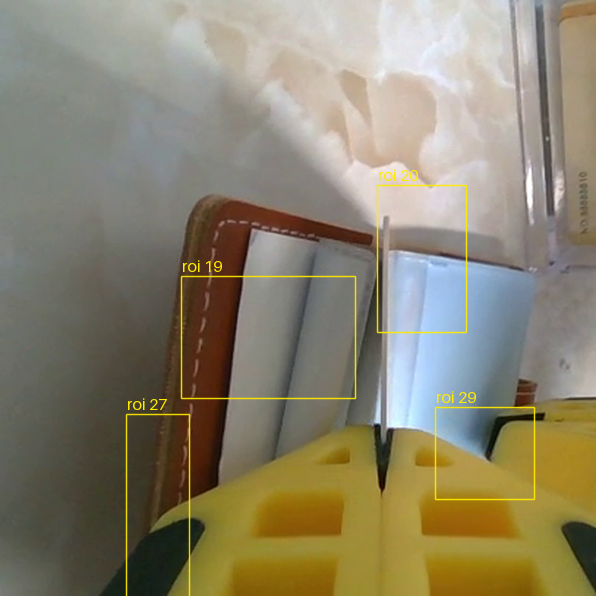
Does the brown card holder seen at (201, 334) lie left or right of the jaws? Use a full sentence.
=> In this image, the brown card holder seen at (201, 334) sits on the gripper's left.
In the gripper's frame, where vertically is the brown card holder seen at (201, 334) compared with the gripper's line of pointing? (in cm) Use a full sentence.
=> From the hand camera's perspective, the brown card holder seen at (201, 334) is offset from the gripper centerline by 1.3 cm up.
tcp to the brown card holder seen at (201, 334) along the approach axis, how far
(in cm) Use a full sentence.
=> For the fingertips to be even with the brown card holder seen at (201, 334), the arm must advance 1.6 cm.
